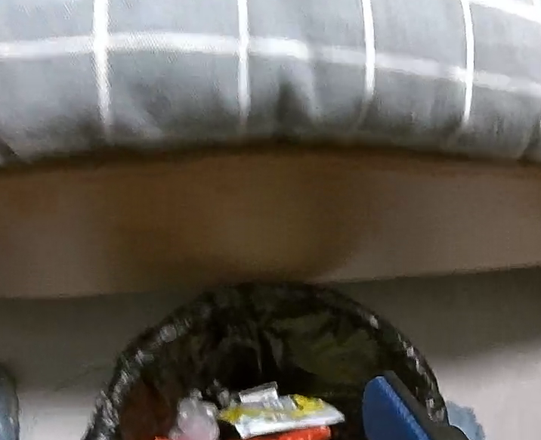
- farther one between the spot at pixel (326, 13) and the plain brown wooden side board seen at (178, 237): plain brown wooden side board seen at (178, 237)
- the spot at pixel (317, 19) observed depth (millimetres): 158
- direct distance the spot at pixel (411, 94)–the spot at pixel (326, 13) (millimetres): 45
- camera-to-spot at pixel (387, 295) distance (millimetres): 660
